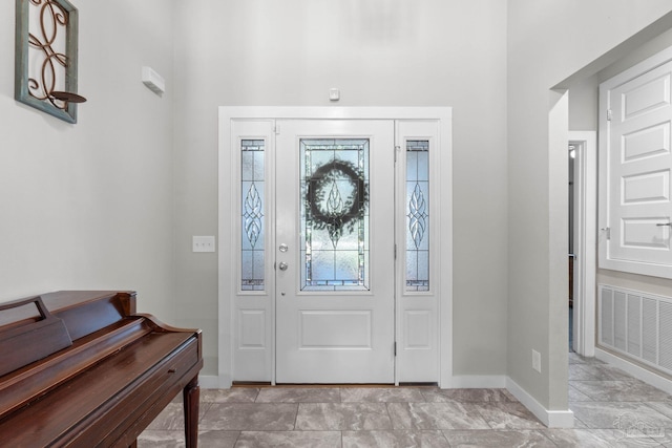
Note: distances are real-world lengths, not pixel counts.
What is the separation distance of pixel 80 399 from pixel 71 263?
96 centimetres

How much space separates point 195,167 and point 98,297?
151 cm

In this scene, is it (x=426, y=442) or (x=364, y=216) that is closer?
(x=426, y=442)

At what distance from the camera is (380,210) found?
2668mm

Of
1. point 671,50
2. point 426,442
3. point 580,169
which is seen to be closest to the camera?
point 426,442

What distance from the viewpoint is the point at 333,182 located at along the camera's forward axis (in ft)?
8.84

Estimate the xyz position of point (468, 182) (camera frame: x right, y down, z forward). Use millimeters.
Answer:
(1051, -332, 2664)

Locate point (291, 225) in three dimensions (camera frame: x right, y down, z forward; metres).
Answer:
(-0.35, 0.01, 2.66)

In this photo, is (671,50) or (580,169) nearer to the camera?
(671,50)

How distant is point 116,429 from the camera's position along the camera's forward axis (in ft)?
3.17

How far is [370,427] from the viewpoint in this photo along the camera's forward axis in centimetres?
212

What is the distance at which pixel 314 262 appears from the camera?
270 cm

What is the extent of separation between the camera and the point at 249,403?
240 cm

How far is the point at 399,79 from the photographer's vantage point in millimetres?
2668

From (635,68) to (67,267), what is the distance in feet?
13.9

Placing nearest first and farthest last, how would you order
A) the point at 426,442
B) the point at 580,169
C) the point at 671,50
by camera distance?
the point at 426,442
the point at 671,50
the point at 580,169

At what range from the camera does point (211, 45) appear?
2650 millimetres

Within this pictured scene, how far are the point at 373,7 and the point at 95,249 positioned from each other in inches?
101

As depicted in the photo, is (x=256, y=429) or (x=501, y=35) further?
(x=501, y=35)

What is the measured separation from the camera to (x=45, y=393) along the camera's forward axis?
0.92 meters

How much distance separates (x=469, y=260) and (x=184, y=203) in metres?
2.30

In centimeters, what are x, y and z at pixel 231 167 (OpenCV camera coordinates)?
(-82, -45, 265)

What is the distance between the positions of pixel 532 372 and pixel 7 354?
274cm
